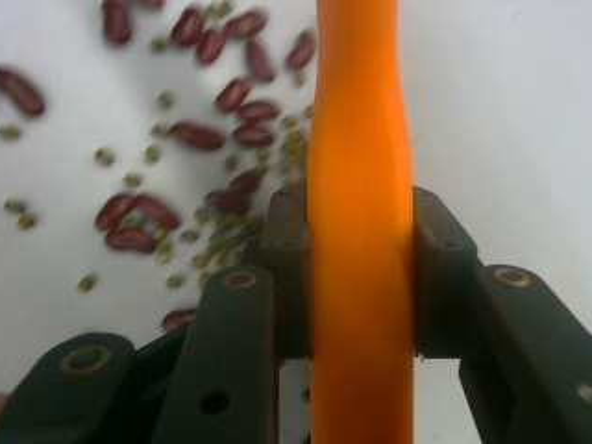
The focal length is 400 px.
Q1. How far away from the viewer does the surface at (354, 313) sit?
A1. It's 3.0 inches away.

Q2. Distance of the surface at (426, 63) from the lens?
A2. Its depth is about 6.5 inches.

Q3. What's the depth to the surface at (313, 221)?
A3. It's 3.1 inches away.

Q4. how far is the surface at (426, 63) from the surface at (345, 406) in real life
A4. It's about 5.6 inches.

